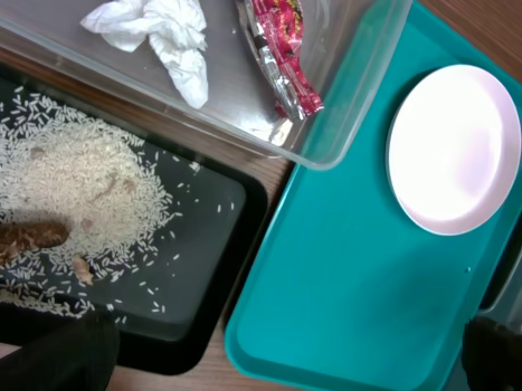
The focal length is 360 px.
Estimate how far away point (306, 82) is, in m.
0.305
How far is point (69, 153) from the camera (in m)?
0.284
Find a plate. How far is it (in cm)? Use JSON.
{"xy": [455, 130], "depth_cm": 41.3}
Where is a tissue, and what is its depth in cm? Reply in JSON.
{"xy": [127, 20], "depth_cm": 25.3}
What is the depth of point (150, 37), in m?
0.266
